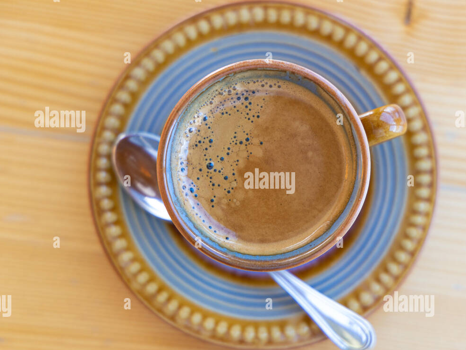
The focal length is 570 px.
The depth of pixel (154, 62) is 24 cm.
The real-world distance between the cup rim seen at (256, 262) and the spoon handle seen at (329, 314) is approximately 4 cm.
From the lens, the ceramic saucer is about 24 cm away.
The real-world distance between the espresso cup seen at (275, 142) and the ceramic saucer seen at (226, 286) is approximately 7 cm.
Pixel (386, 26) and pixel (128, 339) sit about 18 cm from each other.
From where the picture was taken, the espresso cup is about 22 cm away.
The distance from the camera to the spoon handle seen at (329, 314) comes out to 23 cm.
